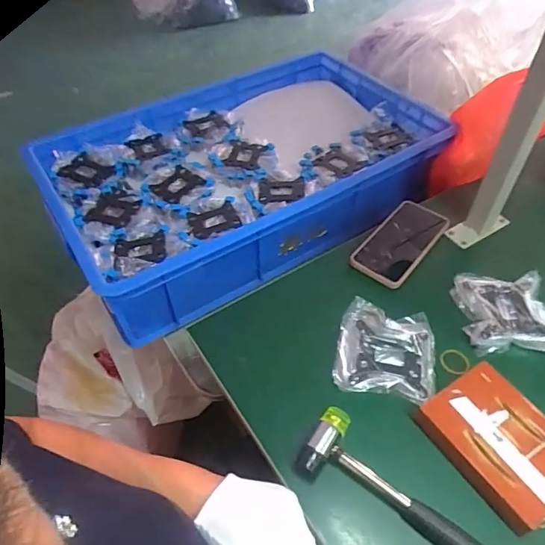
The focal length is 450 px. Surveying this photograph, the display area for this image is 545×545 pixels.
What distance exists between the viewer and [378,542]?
42.5 centimetres

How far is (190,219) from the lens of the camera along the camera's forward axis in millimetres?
675

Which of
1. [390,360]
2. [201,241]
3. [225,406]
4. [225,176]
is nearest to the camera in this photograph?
[390,360]

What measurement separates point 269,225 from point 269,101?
36.2cm

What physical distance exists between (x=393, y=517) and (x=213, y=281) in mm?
378

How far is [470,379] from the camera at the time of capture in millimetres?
494

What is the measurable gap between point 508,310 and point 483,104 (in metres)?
0.368

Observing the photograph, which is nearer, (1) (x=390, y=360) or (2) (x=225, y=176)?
(1) (x=390, y=360)

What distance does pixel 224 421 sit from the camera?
3.052ft

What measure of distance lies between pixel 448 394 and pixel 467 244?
272mm

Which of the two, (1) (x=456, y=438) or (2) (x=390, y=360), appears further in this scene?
(2) (x=390, y=360)

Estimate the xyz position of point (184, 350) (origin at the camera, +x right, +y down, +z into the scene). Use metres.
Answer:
(-0.131, 0.115, 0.672)

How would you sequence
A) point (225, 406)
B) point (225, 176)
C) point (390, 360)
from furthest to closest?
point (225, 406), point (225, 176), point (390, 360)

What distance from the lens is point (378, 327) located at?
0.557 metres

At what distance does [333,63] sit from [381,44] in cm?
17.8

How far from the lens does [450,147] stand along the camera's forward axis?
2.502 feet

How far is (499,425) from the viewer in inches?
18.20

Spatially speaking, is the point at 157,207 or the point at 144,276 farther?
the point at 157,207

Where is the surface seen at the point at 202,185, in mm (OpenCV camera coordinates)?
(-110, -138, 720)

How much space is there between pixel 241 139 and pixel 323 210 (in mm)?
224

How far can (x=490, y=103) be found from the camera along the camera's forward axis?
2.365 feet

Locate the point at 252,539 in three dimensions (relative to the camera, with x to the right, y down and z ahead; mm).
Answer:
(-16, 218, 372)

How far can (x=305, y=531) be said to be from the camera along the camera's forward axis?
388mm
